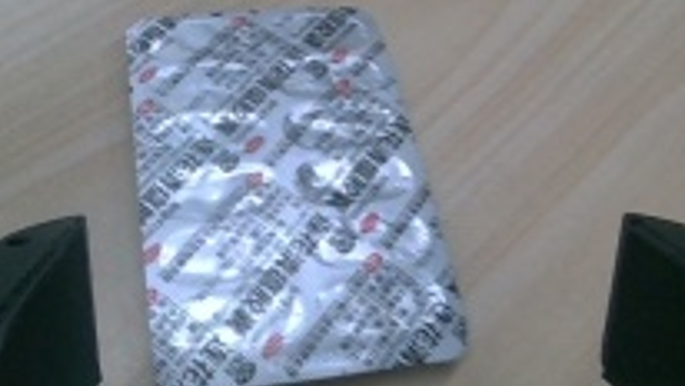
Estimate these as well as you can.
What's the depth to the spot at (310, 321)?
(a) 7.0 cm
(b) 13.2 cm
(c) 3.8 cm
(b)
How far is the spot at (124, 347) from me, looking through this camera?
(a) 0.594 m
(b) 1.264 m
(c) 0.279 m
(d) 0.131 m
(d)
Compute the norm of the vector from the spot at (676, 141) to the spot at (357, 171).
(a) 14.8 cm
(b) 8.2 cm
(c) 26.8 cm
(b)
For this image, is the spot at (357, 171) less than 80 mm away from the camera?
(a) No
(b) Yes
(a)
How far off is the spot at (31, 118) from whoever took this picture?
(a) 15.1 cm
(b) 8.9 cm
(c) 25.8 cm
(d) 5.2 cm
(a)
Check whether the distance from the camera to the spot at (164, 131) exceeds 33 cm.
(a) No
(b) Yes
(a)
